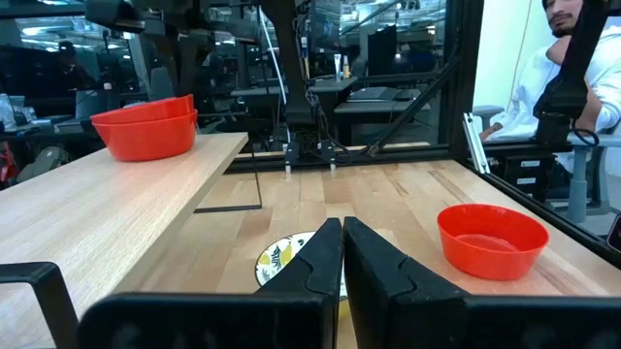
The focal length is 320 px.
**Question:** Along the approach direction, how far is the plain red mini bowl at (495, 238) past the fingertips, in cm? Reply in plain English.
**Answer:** The approach depth from the fingertips to the plain red mini bowl at (495, 238) is about 27.6cm.

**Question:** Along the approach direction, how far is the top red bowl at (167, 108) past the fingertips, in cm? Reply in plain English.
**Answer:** The approach depth from the fingertips to the top red bowl at (167, 108) is about 28.1cm.

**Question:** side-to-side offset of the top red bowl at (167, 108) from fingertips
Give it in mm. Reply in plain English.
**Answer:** The TCP must translate sideways to align with the top red bowl at (167, 108), by 185mm left.

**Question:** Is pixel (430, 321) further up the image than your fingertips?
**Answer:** No.

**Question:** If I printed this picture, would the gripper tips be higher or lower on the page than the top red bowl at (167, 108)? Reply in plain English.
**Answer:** In the picture, the gripper tips appear lower than the top red bowl at (167, 108).

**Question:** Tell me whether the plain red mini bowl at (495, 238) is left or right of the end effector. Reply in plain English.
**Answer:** Relative to my fingers, the plain red mini bowl at (495, 238) is on my right.

